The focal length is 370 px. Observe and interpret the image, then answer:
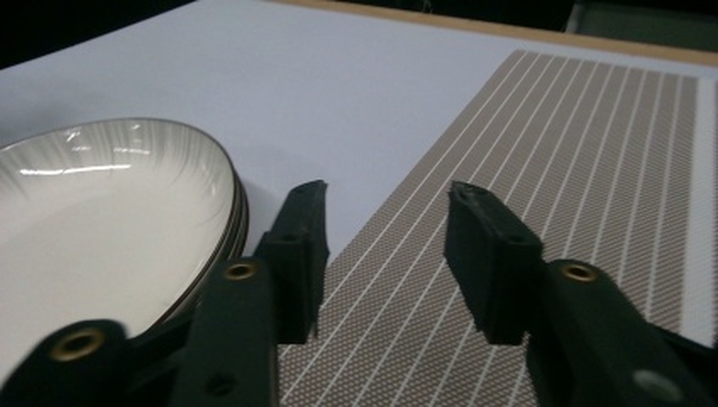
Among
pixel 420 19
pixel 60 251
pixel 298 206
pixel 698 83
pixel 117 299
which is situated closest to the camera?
pixel 298 206

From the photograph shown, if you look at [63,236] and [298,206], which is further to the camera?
[63,236]

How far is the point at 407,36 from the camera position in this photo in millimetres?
421

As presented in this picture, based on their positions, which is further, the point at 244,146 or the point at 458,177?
the point at 244,146

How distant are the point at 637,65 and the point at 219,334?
16.29 inches

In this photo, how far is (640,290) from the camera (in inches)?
6.69

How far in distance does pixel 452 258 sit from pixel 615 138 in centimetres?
22.8

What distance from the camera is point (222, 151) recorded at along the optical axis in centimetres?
20.6

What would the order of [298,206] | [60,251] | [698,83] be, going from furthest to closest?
[698,83] → [60,251] → [298,206]

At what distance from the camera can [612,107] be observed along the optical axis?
0.283 m

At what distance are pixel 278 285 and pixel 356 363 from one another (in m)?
0.097

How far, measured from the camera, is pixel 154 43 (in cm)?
45.0

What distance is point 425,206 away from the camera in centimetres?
22.1

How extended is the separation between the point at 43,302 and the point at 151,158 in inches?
3.71

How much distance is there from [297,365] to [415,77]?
277 millimetres

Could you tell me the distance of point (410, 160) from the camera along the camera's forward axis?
25.5cm

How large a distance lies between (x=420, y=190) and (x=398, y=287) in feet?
0.237

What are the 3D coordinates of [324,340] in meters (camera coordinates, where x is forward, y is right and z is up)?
(0.166, -0.015, -0.062)

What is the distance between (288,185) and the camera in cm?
24.4

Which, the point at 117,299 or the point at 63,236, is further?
the point at 63,236

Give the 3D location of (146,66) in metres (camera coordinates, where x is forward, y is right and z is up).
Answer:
(0.401, -0.232, 0.149)

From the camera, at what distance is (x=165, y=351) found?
66 mm

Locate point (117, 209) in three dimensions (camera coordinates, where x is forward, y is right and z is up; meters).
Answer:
(0.223, -0.147, -0.004)
